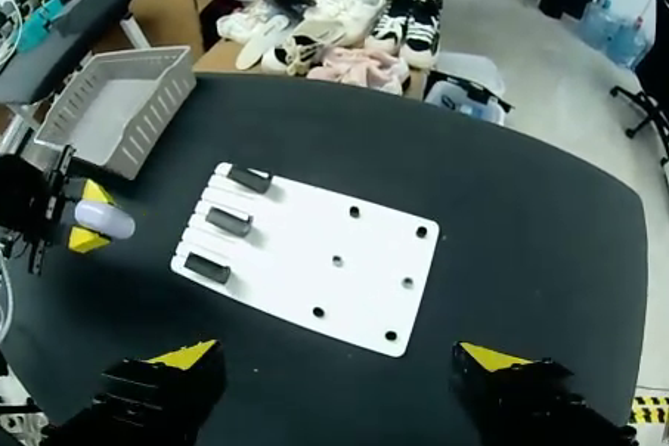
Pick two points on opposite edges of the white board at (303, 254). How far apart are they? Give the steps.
Physical size ≈ 15.9 cm
Edges: (285, 320), (323, 189)
Apparent size = √((323 − 285)² + (320 − 189)²) = 136 px
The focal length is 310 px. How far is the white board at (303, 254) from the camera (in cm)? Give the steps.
Depth = focal length × physical size / apparent size = 310 × 15.9 / 136 = 36.2 cm
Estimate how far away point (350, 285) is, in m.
0.335
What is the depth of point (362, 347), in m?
0.319
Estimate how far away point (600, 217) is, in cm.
34.7
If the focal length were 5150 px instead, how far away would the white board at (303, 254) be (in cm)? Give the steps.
Depth = focal length × physical size / apparent size = 5150 × 15.9 / 136 = 602.1 cm
